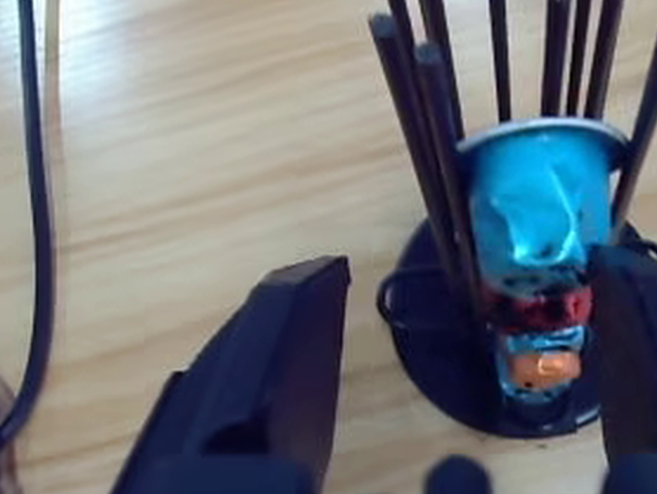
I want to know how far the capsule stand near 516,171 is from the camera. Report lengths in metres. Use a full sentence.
Along the camera's viewing axis, the capsule stand near 516,171 is 0.121 m out.
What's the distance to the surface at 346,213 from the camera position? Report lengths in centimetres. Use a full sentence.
In camera coordinates, the surface at 346,213 has a depth of 31.7 cm.
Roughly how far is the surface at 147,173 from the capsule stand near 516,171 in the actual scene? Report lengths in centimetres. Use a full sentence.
Between the surface at 147,173 and the capsule stand near 516,171, the distance is 25.5 cm.
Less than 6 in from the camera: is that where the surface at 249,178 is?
No
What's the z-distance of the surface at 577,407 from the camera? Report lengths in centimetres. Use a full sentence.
The range from the camera to the surface at 577,407 is 25.4 cm.
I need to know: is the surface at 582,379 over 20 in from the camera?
No
